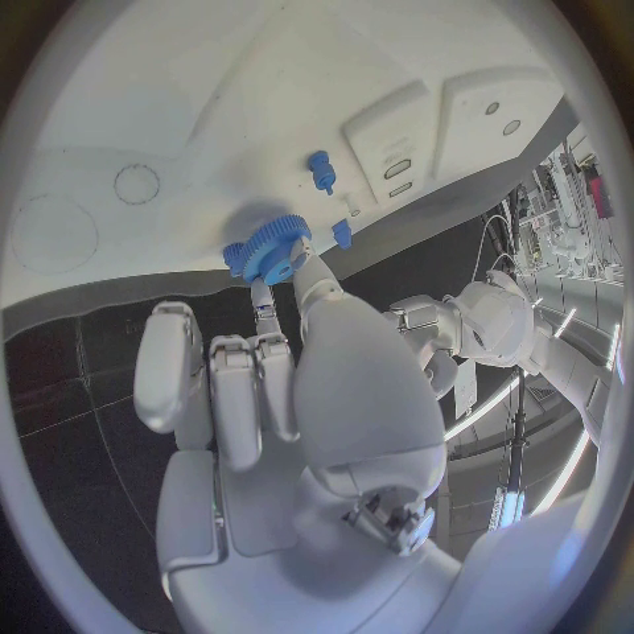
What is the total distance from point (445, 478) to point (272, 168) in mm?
3138

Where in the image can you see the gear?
[270,246]

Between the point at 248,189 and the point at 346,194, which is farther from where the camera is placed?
the point at 346,194

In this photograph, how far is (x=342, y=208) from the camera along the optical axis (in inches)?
6.59

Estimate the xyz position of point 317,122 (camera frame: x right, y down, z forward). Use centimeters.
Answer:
(0.4, -7.9, 7.0)

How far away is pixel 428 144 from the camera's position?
93 millimetres

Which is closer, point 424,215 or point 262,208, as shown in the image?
point 262,208

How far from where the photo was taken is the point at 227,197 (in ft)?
0.313

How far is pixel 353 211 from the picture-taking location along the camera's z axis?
0.480 feet

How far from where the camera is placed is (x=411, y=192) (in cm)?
15.5

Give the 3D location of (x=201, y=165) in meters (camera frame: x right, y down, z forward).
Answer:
(-0.054, -0.060, 0.066)

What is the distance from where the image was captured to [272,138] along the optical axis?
71 mm

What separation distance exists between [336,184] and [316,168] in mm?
40

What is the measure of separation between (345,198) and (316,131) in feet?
0.271

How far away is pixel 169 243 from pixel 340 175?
0.133 metres

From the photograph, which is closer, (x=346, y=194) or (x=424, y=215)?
(x=346, y=194)

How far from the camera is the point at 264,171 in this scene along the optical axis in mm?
89

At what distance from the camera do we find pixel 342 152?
95mm
